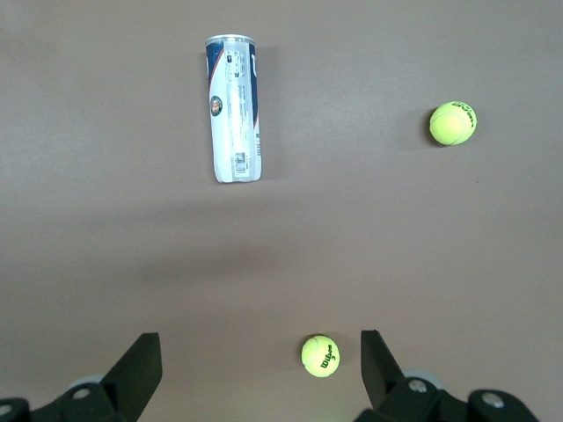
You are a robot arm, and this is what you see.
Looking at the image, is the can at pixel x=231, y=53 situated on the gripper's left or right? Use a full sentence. The can at pixel x=231, y=53 lies to the gripper's left.
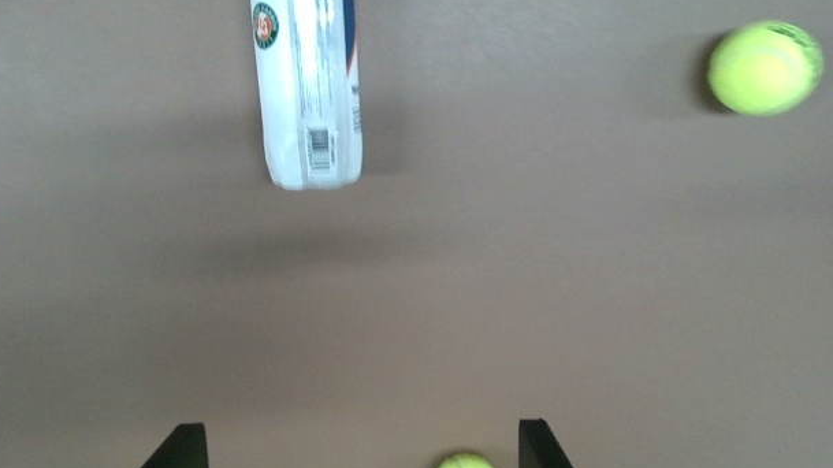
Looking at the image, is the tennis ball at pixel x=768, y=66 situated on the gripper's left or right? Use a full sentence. The tennis ball at pixel x=768, y=66 lies to the gripper's right.
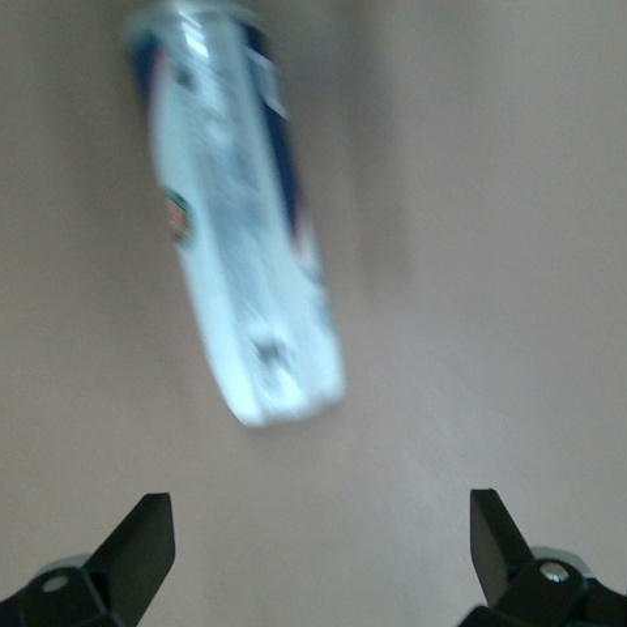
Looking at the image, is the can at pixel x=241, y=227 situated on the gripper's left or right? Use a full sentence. The can at pixel x=241, y=227 lies to the gripper's left.
